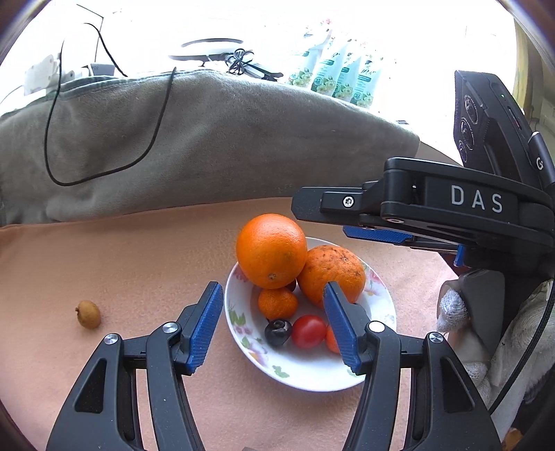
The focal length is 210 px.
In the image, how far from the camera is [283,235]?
0.171 metres

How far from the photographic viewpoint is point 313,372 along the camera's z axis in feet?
0.483

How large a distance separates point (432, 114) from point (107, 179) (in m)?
2.150

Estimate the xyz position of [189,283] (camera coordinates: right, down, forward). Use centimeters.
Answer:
(-8.9, 5.7, 20.9)

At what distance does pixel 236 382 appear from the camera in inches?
5.69

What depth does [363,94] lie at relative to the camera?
0.441m

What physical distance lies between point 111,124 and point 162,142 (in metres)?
0.071

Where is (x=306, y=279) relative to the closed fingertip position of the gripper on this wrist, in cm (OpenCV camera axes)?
(3.1, 1.0, 6.3)

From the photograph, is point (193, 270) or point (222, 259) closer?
point (193, 270)

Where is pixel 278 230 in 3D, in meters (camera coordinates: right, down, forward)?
(0.004, 0.000, 0.171)

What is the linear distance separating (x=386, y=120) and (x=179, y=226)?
39.8cm

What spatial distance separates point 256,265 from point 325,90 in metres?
0.457

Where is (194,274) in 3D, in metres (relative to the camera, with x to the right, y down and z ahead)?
(-0.087, 0.048, 0.219)

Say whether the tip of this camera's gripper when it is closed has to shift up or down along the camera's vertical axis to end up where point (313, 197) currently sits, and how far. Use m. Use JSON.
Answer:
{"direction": "up", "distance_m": 0.052}

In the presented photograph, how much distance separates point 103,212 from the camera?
0.217m

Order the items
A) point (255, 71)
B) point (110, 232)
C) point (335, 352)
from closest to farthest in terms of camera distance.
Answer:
point (335, 352) < point (110, 232) < point (255, 71)

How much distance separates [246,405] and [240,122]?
284mm

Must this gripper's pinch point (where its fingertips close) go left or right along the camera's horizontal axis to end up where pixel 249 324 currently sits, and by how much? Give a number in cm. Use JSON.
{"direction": "left", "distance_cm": 2.1}

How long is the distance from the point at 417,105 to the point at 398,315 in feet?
5.747

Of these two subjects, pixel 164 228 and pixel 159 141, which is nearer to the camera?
pixel 159 141

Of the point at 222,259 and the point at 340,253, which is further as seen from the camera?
the point at 222,259

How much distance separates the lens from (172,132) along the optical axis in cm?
20.6

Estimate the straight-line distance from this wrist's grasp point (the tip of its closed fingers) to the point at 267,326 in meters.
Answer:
0.061

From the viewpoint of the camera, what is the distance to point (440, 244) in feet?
0.406

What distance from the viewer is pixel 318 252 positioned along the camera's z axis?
0.674 feet

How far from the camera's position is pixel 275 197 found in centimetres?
34.2

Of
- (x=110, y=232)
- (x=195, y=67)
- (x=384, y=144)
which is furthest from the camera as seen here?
(x=384, y=144)
